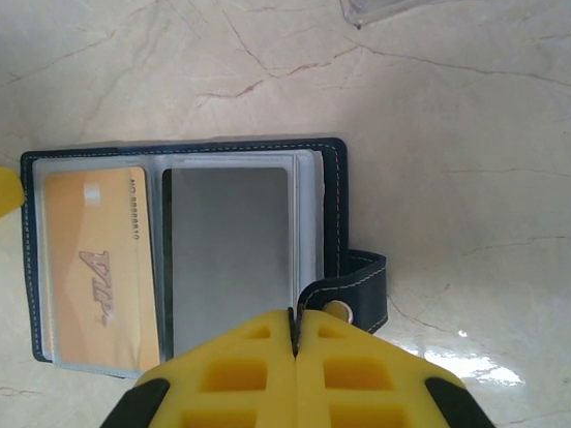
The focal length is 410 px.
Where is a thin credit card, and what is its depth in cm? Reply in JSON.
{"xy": [97, 216], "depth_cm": 17.4}
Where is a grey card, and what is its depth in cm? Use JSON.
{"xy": [230, 211], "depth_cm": 15.6}
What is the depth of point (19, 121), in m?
0.203
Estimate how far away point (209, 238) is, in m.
0.159
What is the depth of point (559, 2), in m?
0.128
